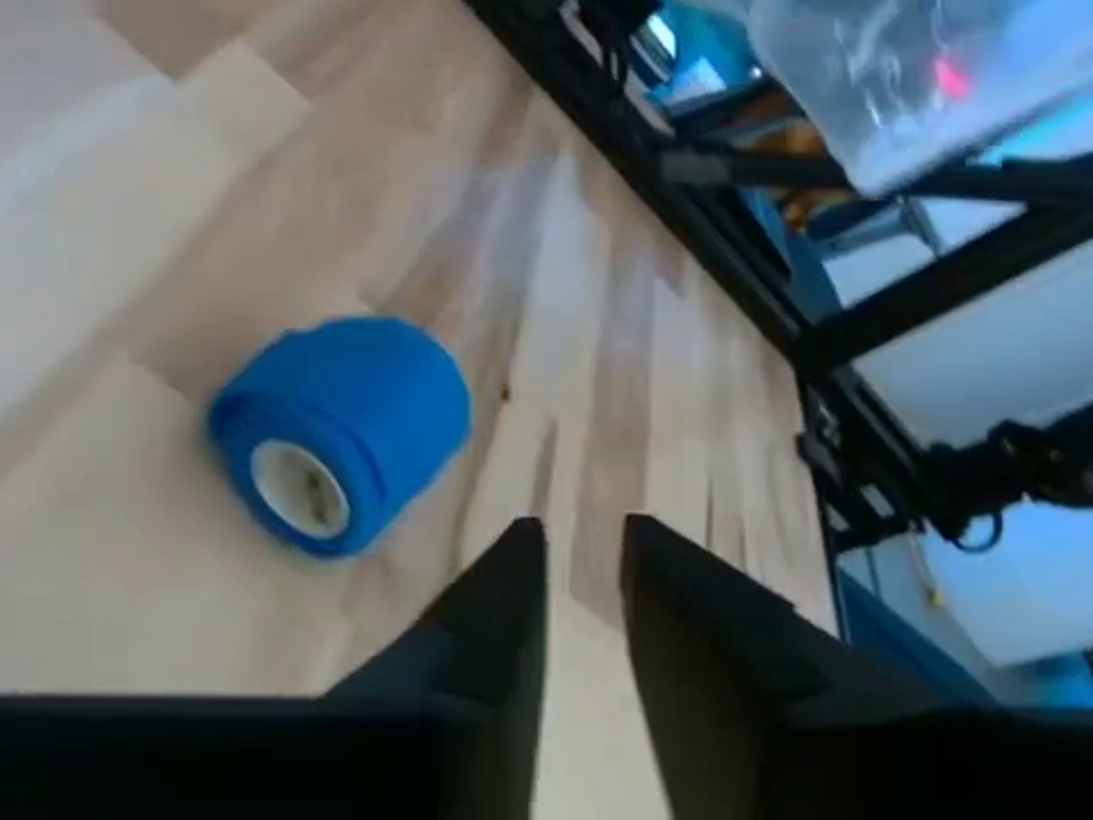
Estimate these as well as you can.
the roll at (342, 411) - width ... 70 millimetres
